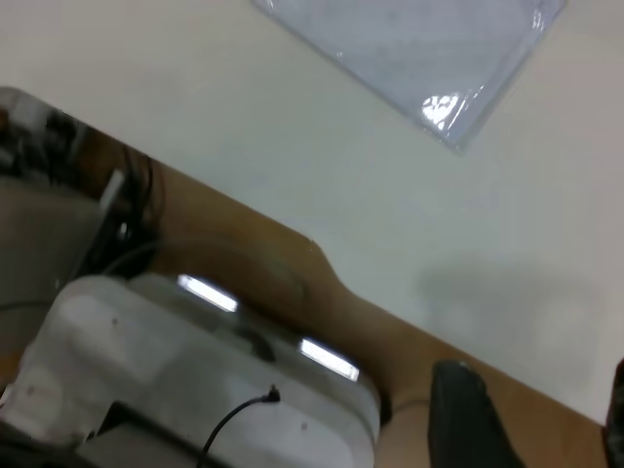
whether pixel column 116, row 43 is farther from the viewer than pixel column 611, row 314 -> Yes.
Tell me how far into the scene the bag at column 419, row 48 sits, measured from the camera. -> ~502 millimetres.
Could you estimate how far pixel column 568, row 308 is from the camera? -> ~478 millimetres.
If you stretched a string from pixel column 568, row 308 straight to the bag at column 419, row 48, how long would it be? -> ~246 millimetres.
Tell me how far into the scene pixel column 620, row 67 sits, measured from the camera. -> ~472 millimetres.
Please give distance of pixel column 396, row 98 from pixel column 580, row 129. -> ~148 millimetres.
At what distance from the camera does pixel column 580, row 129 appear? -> ~478 millimetres.
